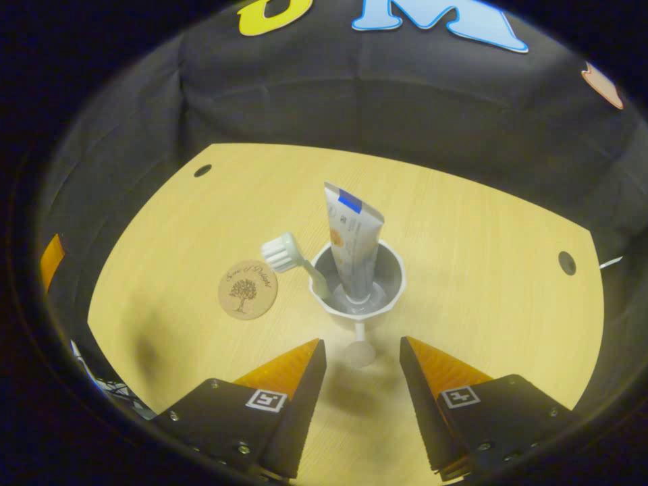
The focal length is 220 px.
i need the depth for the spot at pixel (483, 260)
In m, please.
0.26 metres

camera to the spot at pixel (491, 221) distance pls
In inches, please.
12 inches

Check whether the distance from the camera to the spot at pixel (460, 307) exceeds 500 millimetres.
No

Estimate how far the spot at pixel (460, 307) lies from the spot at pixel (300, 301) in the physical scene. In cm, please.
21 centimetres

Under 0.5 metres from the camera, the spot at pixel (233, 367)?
Yes

